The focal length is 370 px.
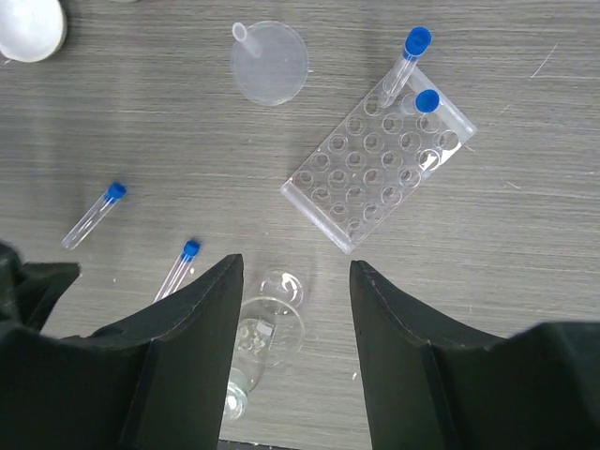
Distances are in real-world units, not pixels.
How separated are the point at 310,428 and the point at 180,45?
1.250 feet

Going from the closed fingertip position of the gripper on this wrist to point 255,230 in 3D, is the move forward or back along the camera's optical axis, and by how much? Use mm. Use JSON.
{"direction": "forward", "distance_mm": 180}

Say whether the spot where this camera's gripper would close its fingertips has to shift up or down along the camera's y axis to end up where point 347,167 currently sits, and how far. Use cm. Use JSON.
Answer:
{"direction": "up", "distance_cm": 6.6}

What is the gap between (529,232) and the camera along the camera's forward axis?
0.308 metres

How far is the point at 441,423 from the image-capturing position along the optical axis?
6.1 cm

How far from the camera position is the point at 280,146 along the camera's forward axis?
31.0 centimetres

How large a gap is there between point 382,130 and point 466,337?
0.251 metres

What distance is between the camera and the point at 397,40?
28.2cm

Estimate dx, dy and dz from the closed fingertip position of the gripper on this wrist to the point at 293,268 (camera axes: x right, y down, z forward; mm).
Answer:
(-4, 22, 186)

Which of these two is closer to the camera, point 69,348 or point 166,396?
point 69,348

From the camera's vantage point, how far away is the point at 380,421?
9.5cm

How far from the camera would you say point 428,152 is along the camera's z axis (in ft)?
0.983

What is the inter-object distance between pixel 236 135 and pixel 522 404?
0.298m

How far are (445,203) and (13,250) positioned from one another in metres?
0.302

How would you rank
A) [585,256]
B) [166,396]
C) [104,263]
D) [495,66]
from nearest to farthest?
[166,396]
[495,66]
[585,256]
[104,263]

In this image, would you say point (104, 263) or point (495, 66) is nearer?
point (495, 66)

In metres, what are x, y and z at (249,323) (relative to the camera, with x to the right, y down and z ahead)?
(-0.048, 0.093, 0.344)

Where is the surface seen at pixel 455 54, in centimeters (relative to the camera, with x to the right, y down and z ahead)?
(11.9, -13.1, 28.1)

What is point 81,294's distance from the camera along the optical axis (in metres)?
0.362

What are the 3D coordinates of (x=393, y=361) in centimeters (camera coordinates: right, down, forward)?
(2.0, 3.1, 8.2)

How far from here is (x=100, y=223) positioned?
0.342 metres

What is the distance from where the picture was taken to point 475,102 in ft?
0.943

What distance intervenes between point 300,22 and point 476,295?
0.899 ft

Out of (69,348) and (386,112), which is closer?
(69,348)

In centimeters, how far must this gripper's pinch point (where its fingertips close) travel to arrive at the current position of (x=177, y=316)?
6.9

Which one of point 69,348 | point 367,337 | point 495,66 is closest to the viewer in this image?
point 69,348

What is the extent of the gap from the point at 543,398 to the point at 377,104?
0.284m
